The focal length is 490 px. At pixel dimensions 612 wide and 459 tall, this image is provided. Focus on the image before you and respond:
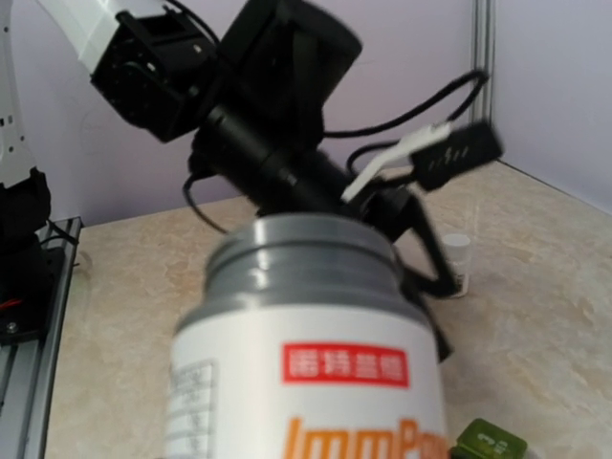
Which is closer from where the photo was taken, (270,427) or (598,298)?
(270,427)

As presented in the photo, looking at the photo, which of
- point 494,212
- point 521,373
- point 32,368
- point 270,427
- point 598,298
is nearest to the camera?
point 270,427

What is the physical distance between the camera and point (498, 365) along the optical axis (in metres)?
0.383

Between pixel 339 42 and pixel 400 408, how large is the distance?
0.765 feet

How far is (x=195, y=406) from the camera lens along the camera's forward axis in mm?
67

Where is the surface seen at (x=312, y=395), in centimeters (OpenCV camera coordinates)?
(0.1, 2.2, 6.3)

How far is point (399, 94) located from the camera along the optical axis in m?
0.834

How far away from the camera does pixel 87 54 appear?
0.302 m

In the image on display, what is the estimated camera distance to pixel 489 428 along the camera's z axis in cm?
29.6

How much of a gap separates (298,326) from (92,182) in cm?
73.7

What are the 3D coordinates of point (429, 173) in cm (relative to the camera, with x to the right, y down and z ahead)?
(7.3, -3.2, 27.0)

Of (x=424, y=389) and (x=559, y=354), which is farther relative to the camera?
(x=559, y=354)

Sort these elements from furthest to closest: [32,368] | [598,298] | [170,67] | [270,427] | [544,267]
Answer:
1. [544,267]
2. [598,298]
3. [32,368]
4. [170,67]
5. [270,427]

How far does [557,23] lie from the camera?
2.196 ft

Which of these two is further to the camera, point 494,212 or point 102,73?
point 494,212

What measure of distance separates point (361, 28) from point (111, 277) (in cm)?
54.6

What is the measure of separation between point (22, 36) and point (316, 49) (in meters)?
0.559

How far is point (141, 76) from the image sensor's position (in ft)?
0.944

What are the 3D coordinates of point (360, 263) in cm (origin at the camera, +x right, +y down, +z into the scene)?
(1.0, 0.6, 8.2)

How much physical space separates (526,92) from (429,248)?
578 millimetres

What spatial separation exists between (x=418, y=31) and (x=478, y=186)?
29.4 cm

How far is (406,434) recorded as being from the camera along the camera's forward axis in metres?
0.065

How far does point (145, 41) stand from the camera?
0.928ft
